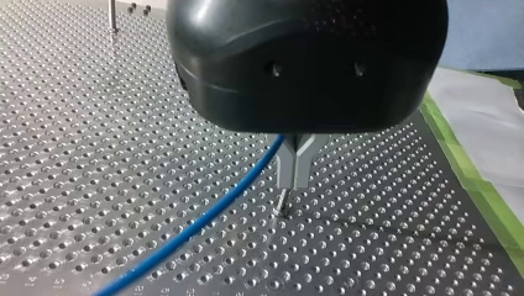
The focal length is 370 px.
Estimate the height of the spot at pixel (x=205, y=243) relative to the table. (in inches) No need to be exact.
Its height is 0 inches.
